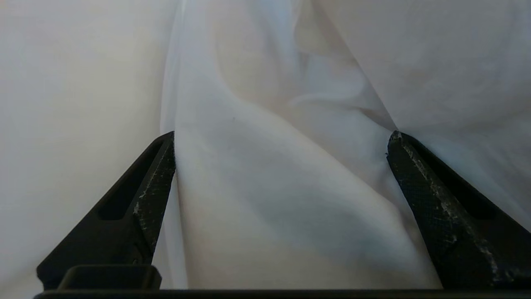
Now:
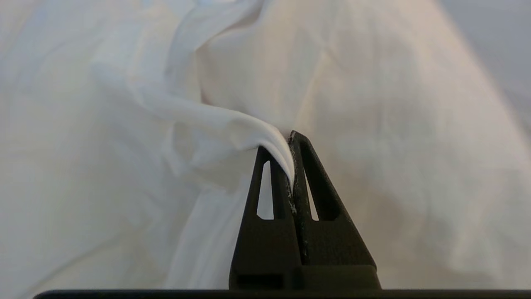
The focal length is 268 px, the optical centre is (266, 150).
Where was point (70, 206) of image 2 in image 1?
[92, 131]
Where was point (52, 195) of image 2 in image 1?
[63, 108]
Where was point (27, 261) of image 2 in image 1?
[17, 218]
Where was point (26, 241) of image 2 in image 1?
[17, 182]
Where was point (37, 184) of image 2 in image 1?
[36, 84]
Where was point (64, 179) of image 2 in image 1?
[82, 83]
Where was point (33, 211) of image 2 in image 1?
[29, 131]
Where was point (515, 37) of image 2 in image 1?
out of view
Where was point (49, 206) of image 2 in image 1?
[58, 126]
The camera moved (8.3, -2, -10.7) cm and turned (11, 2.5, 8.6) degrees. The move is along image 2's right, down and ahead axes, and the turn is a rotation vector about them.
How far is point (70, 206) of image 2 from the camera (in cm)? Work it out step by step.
Same point in image 1: (92, 131)
Lens distortion: small
Without the rotation = (92, 131) rotated by (-11, -2.5, -8.6) degrees = (75, 211)
Parallax in x = 75 − 70 = 5 px, too small to triangulate
Depth ≈ 23.9 cm
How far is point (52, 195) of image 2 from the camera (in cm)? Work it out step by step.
Same point in image 1: (63, 108)
Lens distortion: small
Without the rotation = (63, 108) rotated by (-11, -2.5, -8.6) degrees = (44, 192)
Parallax in x = 44 − 52 = -8 px, too small to triangulate
Depth ≈ 23.9 cm
